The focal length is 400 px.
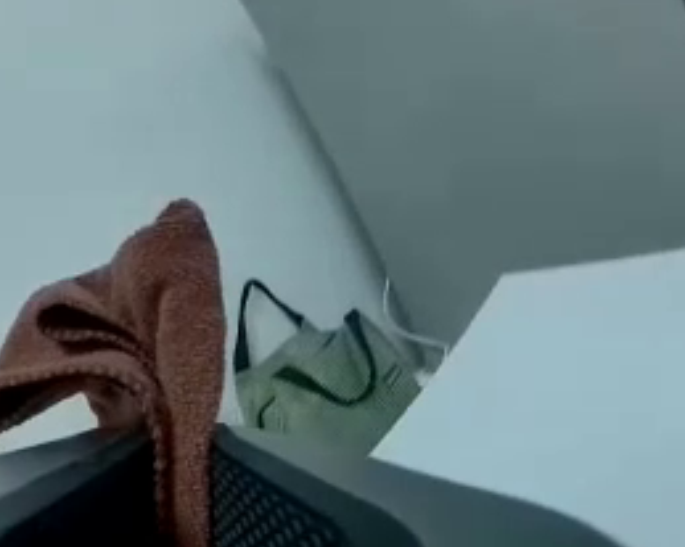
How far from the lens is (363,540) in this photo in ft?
0.212

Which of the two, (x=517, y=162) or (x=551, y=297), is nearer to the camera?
(x=551, y=297)

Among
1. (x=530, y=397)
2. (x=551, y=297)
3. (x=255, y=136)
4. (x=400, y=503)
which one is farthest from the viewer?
(x=255, y=136)

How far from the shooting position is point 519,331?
266mm

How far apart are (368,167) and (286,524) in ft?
1.857

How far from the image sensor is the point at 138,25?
1.788ft

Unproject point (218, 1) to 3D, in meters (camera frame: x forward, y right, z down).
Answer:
(0.660, -0.211, -0.540)

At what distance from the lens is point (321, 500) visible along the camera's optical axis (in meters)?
0.074

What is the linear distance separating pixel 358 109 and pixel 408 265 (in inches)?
9.77

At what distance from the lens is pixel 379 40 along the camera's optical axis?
0.500 meters

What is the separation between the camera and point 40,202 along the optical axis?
0.428m

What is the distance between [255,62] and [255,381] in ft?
1.913

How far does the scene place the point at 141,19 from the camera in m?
0.549

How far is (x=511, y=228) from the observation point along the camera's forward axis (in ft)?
1.818

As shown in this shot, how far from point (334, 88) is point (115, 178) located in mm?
352

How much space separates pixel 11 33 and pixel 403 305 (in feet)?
2.541

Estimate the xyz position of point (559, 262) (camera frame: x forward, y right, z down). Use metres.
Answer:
(0.546, 0.289, -0.010)

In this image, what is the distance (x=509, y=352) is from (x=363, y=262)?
1.861ft

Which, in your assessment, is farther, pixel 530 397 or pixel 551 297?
pixel 551 297

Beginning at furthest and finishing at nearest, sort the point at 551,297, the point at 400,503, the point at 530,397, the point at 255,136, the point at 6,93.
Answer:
the point at 255,136, the point at 6,93, the point at 551,297, the point at 530,397, the point at 400,503

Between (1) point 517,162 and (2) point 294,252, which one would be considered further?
(2) point 294,252

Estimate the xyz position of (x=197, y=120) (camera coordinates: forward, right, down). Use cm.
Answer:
(60.3, -23.0, -25.7)

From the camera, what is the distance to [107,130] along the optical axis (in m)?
0.498
